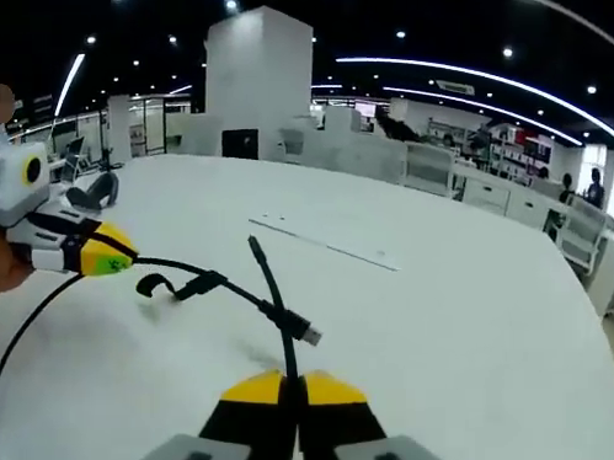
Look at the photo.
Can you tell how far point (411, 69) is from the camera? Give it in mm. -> ~4376 millimeters
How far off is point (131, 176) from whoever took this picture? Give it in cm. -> ~91.2 centimeters
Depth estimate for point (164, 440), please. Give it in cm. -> ~11.1 centimeters
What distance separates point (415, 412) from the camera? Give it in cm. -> ~14.9 centimeters
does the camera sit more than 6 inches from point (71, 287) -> Yes
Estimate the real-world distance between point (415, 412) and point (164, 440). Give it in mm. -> ~185 millimeters
